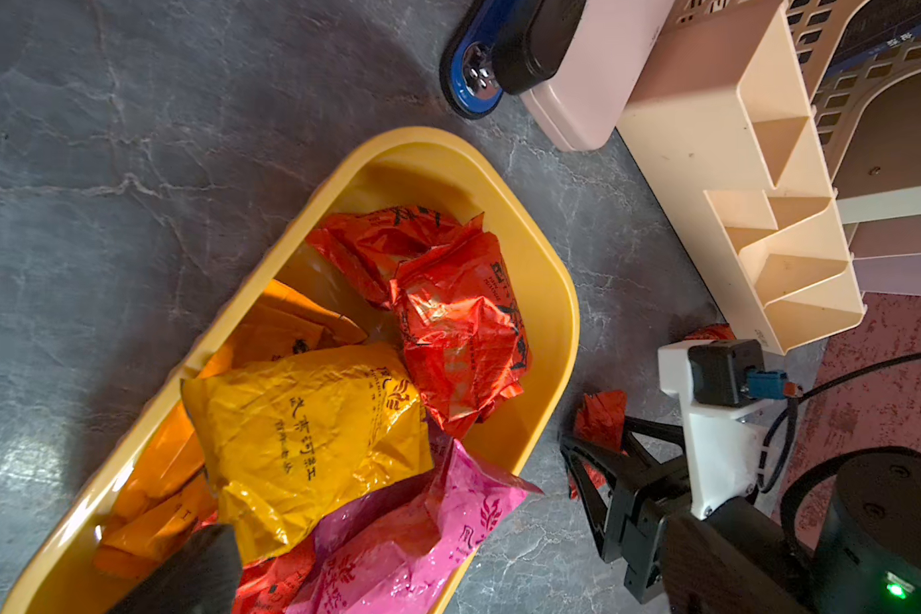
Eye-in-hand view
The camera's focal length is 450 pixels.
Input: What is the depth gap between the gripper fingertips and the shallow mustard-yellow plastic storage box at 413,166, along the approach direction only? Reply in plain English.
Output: Approximately 14.7 cm.
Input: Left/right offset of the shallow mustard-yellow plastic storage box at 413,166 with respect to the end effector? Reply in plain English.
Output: Looks like 1.7 cm left.
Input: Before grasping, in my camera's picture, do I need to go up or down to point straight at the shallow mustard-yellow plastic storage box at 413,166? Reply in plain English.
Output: Move the hand up.
